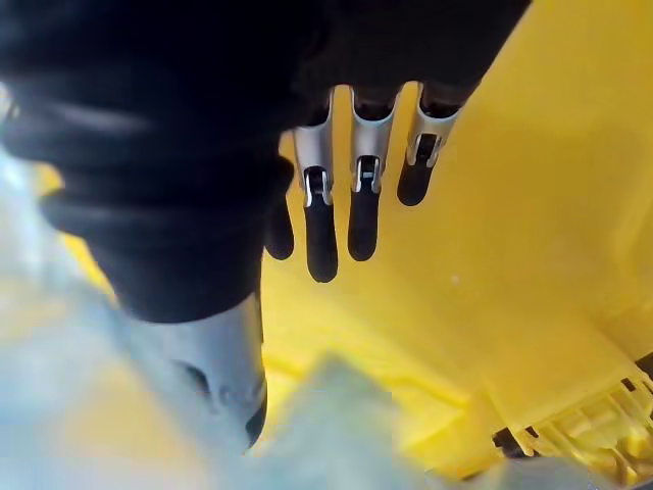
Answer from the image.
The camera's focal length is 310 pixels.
The camera sees the point at (x=208, y=179) at a depth of 49mm.
The estimated depth of the point at (x=420, y=101) from the camera is 103mm.
The photo places the point at (x=250, y=325) at a depth of 69mm.
Of the two, the point at (x=565, y=42) and the point at (x=373, y=69), the one nearest the camera is the point at (x=373, y=69).
The distance from the camera to the point at (x=177, y=349) is 66mm.
Measured from the camera, the point at (x=179, y=200) is 48mm away.
